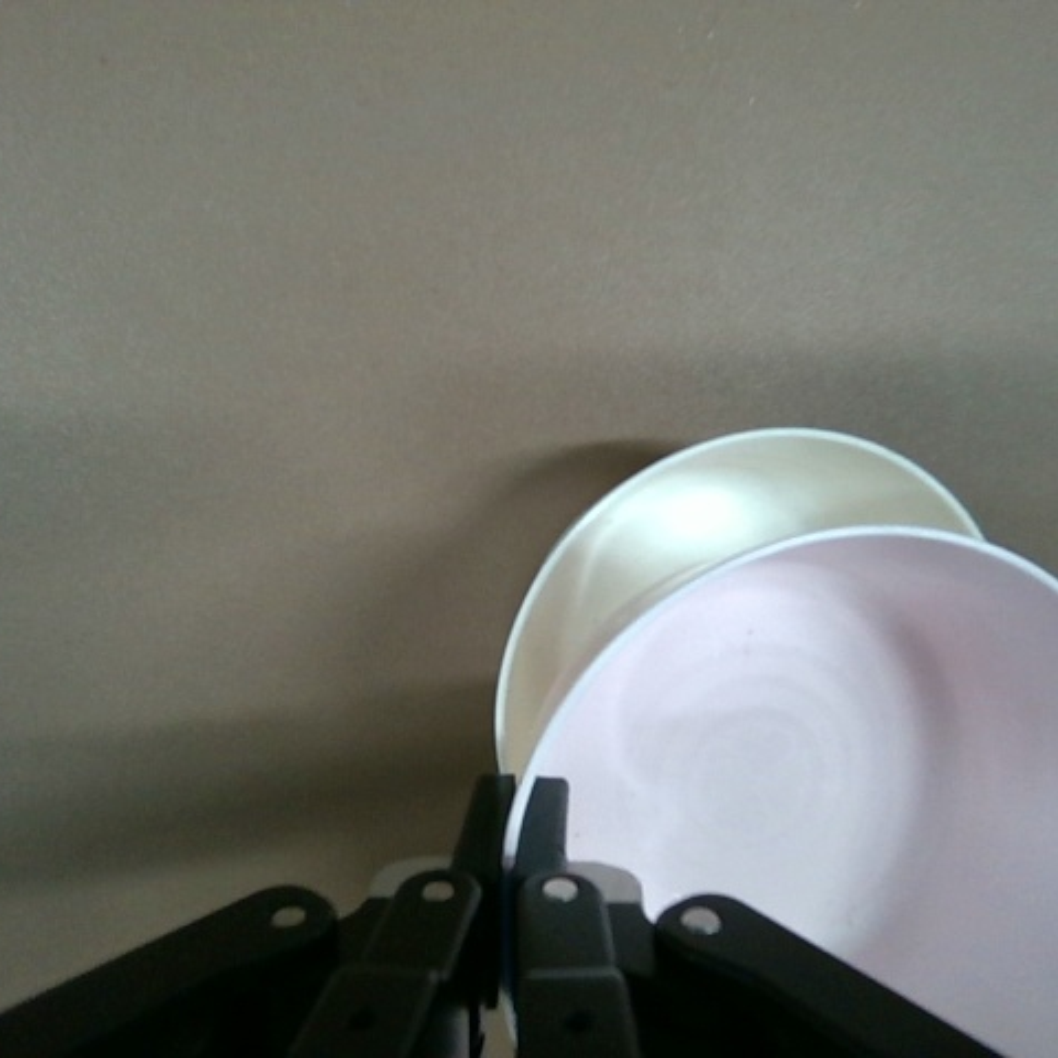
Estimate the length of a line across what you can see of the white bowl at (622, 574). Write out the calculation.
Physical size ≈ 10.6 cm
Opposite edges: (501, 663), (903, 457)
Apparent size = √((903 - 501)² + (663 - 457)²) = 452 px
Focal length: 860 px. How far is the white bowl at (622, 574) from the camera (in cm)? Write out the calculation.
Depth = focal length × physical size / apparent size = 860 × 10.6 / 452 = 20.2 cm
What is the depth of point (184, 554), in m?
0.192
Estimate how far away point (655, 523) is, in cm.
20.2
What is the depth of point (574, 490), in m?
0.207
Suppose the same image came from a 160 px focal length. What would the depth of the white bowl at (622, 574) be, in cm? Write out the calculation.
Depth = focal length × physical size / apparent size = 160 × 10.6 / 452 = 3.8 cm
